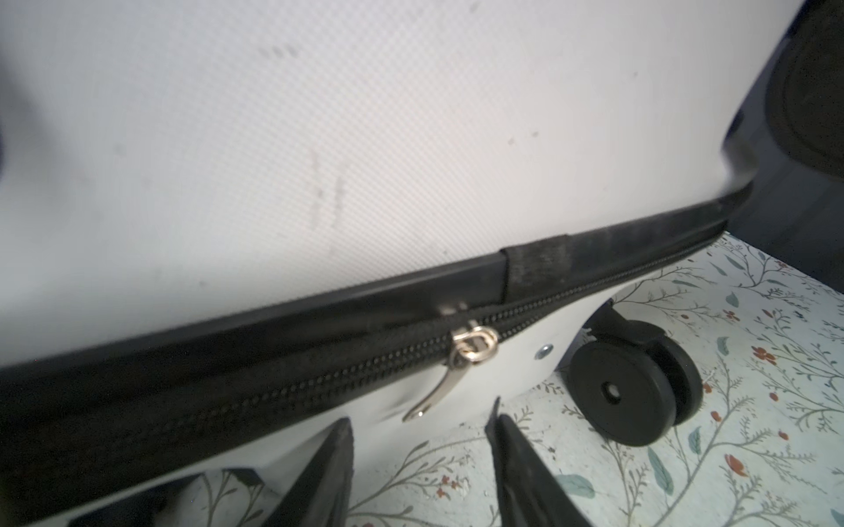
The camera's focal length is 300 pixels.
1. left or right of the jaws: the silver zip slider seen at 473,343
right
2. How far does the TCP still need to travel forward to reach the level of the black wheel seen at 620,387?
0.059 meters
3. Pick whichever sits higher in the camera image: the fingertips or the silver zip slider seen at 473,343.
the silver zip slider seen at 473,343
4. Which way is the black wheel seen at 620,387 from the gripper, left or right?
right
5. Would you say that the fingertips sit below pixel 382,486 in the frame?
no
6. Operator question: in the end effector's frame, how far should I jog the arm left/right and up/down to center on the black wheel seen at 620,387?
0.115 meters right; 0.048 meters down
